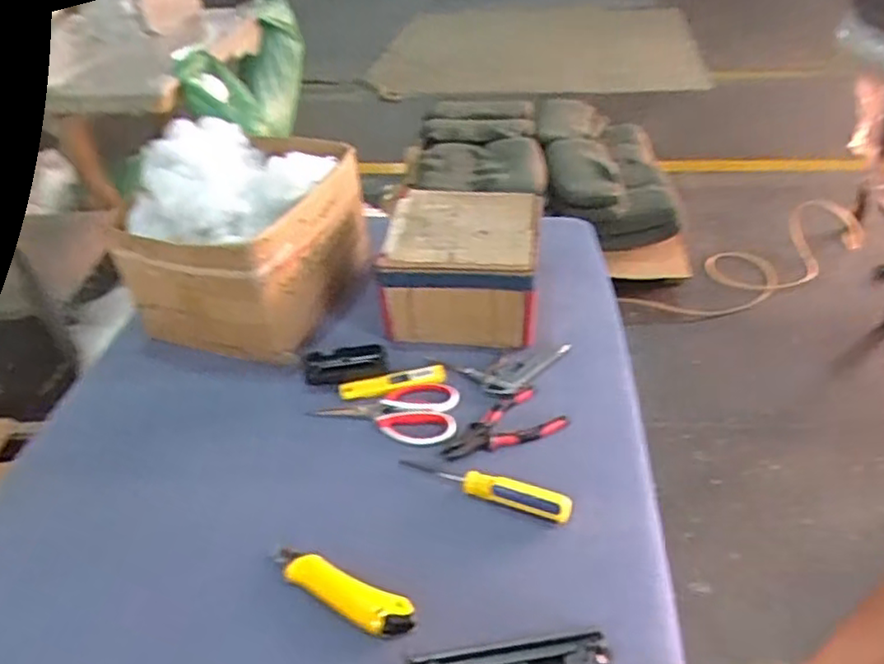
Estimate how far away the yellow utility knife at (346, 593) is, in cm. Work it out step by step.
Edge pixels: (277, 559), (414, 626)
True size parallel to the image plane: about 14.7 cm
Size in the image = sqrt((414 - 277)^2 + (626 - 559)^2) = 153 px
Focal length: about 660 px
Distance from the camera = focal length * true size / size in the image = 660 * 14.7 / 153 = 63.4 cm
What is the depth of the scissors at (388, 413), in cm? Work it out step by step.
Edge pixels: (314, 415), (452, 415)
True size parallel to the image plane: about 17.2 cm
Size in the image = 452 - 314 = 138 px
Distance from the camera = focal length * true size / size in the image = 660 * 17.2 / 138 = 82.3 cm
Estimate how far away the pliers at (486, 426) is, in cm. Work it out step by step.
Edge pixels: (446, 460), (566, 415)
True size parallel to the image plane: about 15.4 cm
Size in the image = sqrt((566 - 446)^2 + (460 - 415)^2) = 128 px
Distance from the camera = focal length * true size / size in the image = 660 * 15.4 / 128 = 79.4 cm
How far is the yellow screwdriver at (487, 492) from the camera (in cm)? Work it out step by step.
Edge pixels: (400, 460), (571, 516)
True size parallel to the image plane: about 19.7 cm
Size in the image = sqrt((571 - 400)^2 + (516 - 460)^2) = 180 px
Distance from the camera = focal length * true size / size in the image = 660 * 19.7 / 180 = 72.2 cm
